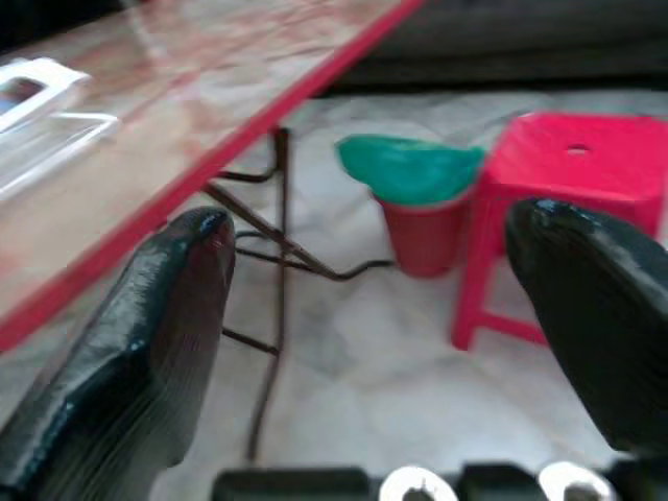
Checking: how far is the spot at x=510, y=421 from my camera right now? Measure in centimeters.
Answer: It's about 76.9 centimeters away.
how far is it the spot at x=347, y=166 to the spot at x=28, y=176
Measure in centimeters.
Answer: roughly 66.9 centimeters
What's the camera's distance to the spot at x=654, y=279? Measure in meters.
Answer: The spot at x=654, y=279 sits about 0.061 meters away.
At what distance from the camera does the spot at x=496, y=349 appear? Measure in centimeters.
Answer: The camera is 87.2 centimeters from the spot at x=496, y=349.
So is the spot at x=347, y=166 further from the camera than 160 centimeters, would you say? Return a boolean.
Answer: false
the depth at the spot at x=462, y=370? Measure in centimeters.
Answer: Roughly 85.3 centimeters.
